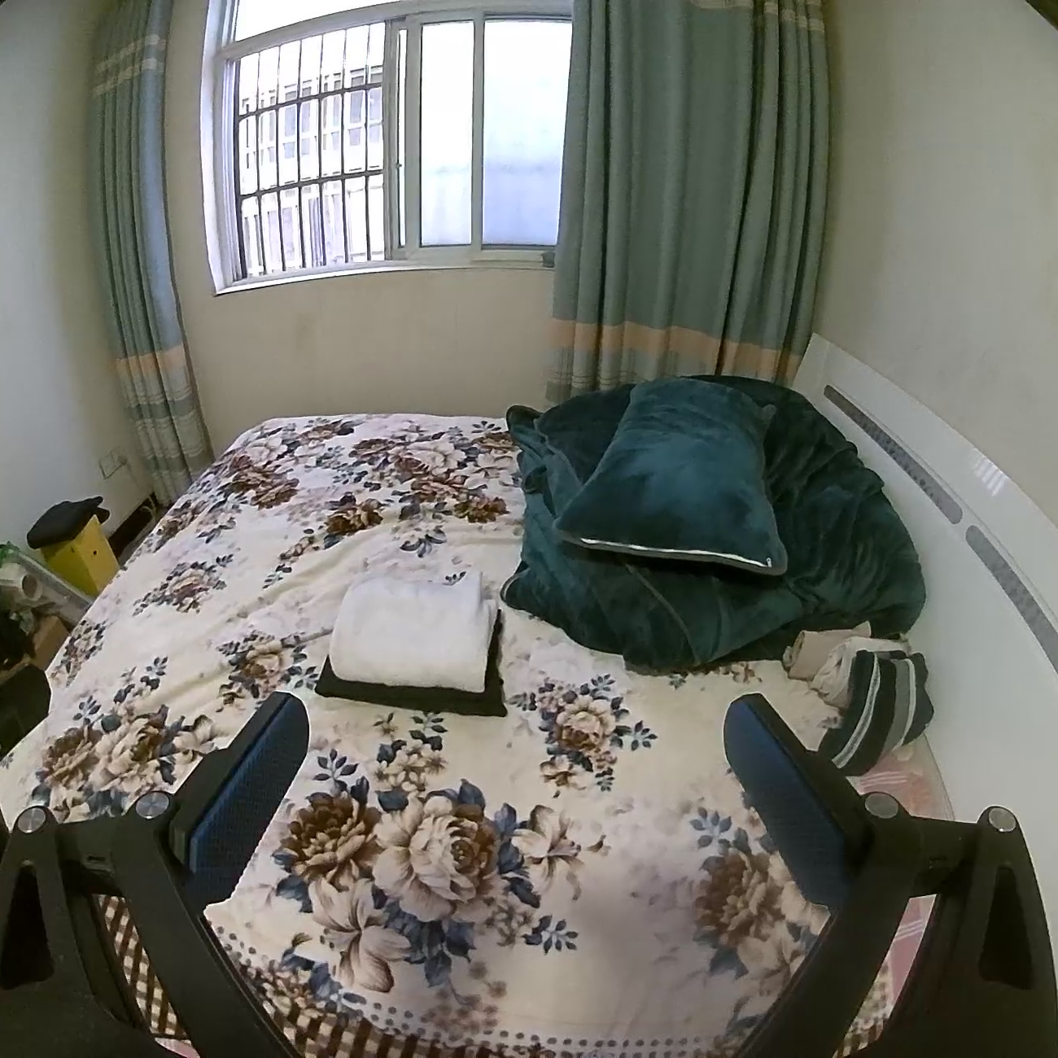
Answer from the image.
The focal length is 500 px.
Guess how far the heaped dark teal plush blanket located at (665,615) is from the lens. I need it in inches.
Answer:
30.8 inches.
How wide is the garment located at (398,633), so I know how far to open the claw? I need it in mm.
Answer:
About 261 millimeters across.
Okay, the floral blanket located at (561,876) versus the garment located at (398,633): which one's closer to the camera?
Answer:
The floral blanket, it seems.
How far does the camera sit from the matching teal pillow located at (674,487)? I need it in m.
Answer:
Close to 0.826 meters.
